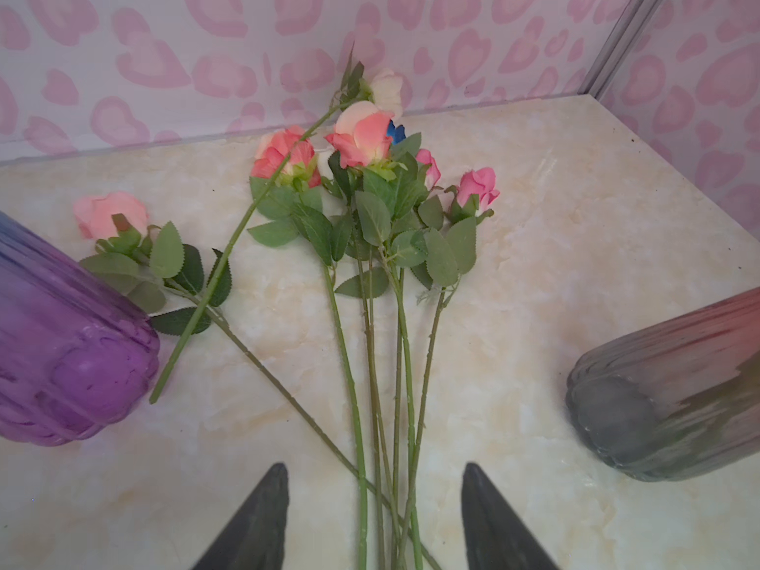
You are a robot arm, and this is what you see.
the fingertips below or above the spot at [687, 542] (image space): Above.
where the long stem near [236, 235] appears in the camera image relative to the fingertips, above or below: Above.
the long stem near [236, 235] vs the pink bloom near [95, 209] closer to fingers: The long stem.
